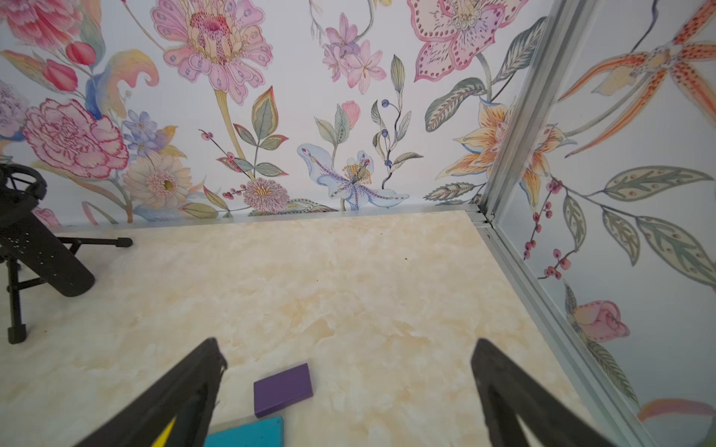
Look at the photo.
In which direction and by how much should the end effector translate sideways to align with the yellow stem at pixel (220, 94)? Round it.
Should be 20 cm left.

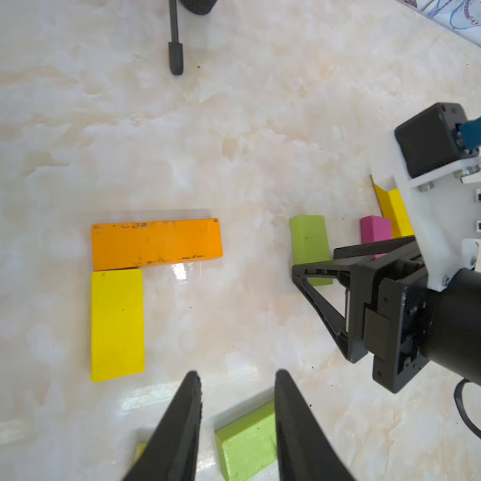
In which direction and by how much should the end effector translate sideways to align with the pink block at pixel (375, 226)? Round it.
Should be 14 cm right.

